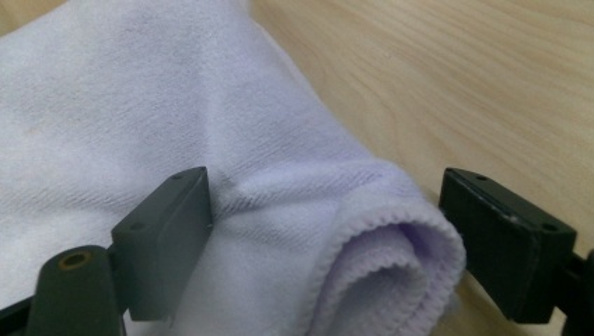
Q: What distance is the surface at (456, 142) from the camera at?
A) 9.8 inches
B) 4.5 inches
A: B) 4.5 inches
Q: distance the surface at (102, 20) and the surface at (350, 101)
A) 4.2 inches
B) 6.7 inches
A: A) 4.2 inches
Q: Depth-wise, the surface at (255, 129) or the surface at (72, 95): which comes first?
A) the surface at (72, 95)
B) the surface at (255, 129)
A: B) the surface at (255, 129)
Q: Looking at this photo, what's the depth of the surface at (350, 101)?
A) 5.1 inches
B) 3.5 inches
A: A) 5.1 inches
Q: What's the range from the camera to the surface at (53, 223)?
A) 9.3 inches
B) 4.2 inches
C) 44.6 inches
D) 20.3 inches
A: B) 4.2 inches
